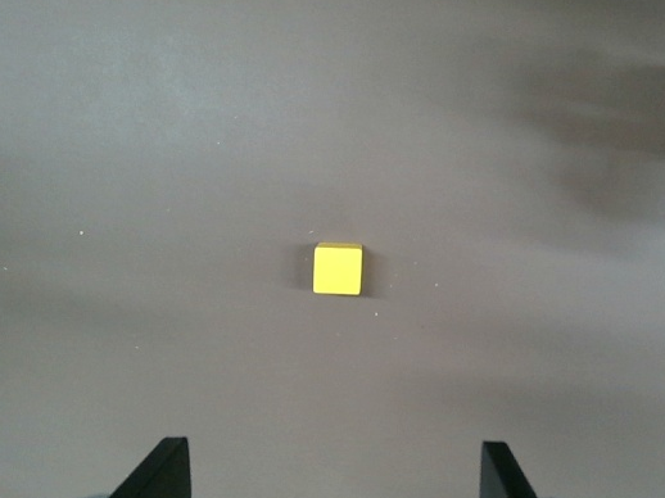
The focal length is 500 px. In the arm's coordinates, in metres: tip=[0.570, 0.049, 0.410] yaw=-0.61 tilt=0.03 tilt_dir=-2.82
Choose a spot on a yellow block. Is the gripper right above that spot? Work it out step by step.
Yellow block: at (336, 261)
Going straight down, the gripper lands at: (366, 274)
Gap right in the picture: about -0.029 m
Gap up in the picture: about 0.021 m
Picture right, in the arm's axes = (cos(yaw), sin(yaw)) = (cos(-0.61), sin(-0.61)) = (0.820, -0.573)
Picture up, in the arm's axes = (-sin(yaw), cos(yaw)) = (0.573, 0.820)
Move = gap right * picture right + gap up * picture up = -0.029 * (0.820, -0.573) + 0.021 * (0.573, 0.820) = (-0.012, 0.034) m
New position = tip + move = (0.570, 0.049) + (-0.012, 0.034) = (0.558, 0.083) m
Distance to move = sqrt((-0.012)^2 + 0.034^2) = 0.036 m
Lined up (within 0.02 m)? 0.036 >= 0.02, so no
